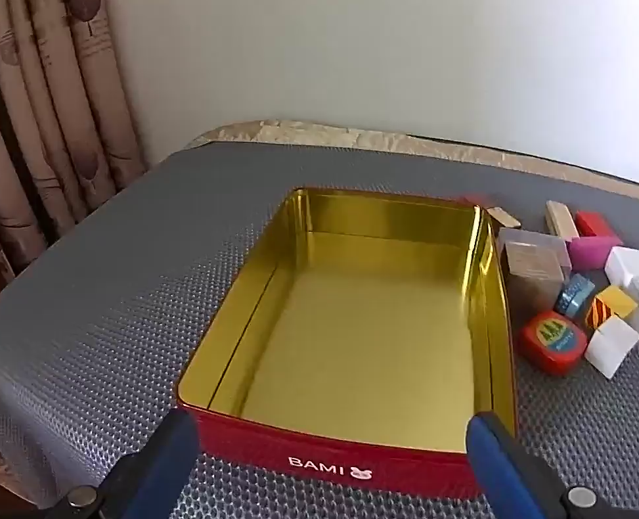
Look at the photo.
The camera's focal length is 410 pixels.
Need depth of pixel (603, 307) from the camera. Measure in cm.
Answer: 27.2
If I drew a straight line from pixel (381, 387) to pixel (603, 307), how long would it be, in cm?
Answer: 19.8
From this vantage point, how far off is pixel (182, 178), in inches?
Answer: 23.3
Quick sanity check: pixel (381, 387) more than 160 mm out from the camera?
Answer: yep
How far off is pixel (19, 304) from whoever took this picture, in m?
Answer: 0.370
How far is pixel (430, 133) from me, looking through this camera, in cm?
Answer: 63.5
